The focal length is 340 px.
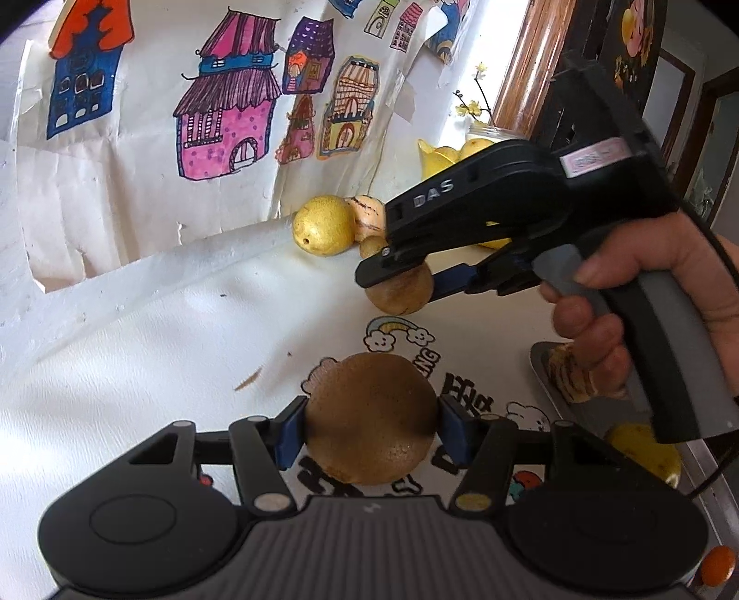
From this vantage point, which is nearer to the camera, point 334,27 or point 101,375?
point 101,375

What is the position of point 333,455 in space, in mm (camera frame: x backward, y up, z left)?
(-119, -50, 14)

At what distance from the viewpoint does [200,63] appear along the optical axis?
129 millimetres

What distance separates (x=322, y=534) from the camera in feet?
0.16

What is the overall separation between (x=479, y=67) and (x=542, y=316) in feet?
1.36

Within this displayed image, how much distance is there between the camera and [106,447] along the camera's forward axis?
0.11 metres

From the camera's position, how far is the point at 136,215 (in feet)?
0.48

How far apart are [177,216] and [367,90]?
0.22 meters

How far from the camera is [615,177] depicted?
10.6 cm

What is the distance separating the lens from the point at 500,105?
1.489 feet

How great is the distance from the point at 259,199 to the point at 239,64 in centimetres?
10.3

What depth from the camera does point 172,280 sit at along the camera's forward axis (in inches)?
7.93

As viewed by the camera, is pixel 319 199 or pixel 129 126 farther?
pixel 319 199

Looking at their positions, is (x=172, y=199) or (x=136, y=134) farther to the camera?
(x=172, y=199)

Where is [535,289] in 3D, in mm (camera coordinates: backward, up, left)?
(-390, 38, -202)

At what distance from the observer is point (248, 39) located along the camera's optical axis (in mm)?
142

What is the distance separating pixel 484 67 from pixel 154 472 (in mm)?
621

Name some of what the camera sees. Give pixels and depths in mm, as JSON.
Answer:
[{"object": "brown kiwi", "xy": [371, 417], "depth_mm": 122}, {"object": "grey tray", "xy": [550, 390], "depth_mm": 223}, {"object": "yellow fruit", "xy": [646, 449], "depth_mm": 142}, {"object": "striped fruit", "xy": [571, 378], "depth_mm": 213}]
